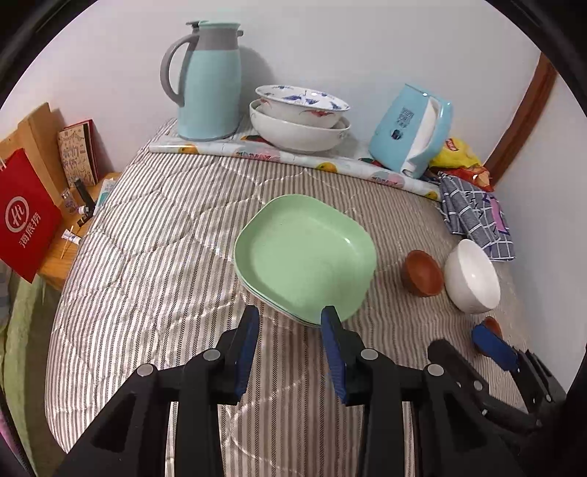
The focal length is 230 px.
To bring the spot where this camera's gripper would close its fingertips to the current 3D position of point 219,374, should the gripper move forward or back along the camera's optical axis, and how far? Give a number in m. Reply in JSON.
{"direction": "back", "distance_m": 0.063}

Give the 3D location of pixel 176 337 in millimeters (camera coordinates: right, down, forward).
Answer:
(-112, 82, 193)

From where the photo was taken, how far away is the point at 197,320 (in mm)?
208

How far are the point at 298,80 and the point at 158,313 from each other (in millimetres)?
509

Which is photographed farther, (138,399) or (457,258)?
(457,258)

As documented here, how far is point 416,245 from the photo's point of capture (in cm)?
32.9

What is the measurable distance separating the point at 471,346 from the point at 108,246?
542mm

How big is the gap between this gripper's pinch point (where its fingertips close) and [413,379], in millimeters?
81

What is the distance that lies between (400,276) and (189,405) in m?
0.30

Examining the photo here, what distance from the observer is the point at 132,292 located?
20.5 centimetres

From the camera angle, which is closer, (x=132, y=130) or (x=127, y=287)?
(x=127, y=287)

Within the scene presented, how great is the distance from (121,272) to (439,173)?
0.59 meters

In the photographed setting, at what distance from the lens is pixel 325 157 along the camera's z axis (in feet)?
1.24

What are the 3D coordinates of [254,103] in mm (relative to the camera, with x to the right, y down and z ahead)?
(-66, -286, 353)

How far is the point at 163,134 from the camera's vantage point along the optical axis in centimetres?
37.0

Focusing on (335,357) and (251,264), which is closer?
(335,357)

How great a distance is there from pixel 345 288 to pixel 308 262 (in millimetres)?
50

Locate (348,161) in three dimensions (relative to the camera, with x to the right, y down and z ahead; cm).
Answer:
(10.7, -16.9, 37.6)

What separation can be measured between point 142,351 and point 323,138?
384 mm

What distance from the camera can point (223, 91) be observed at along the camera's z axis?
30.6 cm

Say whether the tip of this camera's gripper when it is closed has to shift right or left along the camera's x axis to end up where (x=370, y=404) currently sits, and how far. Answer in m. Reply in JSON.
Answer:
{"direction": "right", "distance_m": 0.024}

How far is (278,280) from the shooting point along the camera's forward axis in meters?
0.24

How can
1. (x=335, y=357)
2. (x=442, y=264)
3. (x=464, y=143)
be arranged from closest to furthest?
(x=335, y=357) < (x=442, y=264) < (x=464, y=143)

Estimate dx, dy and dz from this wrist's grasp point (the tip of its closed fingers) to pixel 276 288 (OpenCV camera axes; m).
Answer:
(-0.014, 0.000, 0.101)

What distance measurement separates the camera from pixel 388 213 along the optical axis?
356 millimetres

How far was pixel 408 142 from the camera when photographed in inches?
14.26

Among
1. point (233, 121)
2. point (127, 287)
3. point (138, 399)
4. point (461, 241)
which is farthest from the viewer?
point (233, 121)
